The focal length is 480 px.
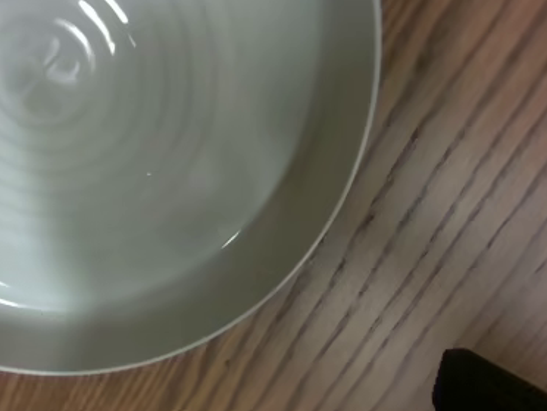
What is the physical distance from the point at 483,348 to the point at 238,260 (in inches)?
3.78

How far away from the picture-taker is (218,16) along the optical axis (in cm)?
13.5

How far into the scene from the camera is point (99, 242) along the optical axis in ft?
0.502

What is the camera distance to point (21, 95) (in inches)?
5.28

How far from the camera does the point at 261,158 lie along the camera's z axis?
15.1cm

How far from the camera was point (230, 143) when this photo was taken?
14.8 cm

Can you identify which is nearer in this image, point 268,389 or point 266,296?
point 266,296

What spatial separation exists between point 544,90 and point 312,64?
71mm

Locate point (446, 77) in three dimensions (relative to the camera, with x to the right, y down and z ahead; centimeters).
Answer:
(5.0, -3.8, 15.0)

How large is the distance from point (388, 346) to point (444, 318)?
0.022 meters

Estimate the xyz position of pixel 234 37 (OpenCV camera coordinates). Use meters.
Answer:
(-0.012, -0.049, 0.138)

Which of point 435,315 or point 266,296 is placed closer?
point 266,296

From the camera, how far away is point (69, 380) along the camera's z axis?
6.67 inches

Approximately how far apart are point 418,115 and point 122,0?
0.094 m

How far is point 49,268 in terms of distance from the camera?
0.154 metres

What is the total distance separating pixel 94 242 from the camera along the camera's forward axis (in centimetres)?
15.3

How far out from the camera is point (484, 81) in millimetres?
152

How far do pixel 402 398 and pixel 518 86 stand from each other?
117 mm

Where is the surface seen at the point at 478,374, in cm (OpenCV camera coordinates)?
(3.4, 2.9, 8.7)

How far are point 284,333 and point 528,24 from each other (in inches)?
4.81

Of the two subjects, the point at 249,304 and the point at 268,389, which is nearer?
the point at 249,304
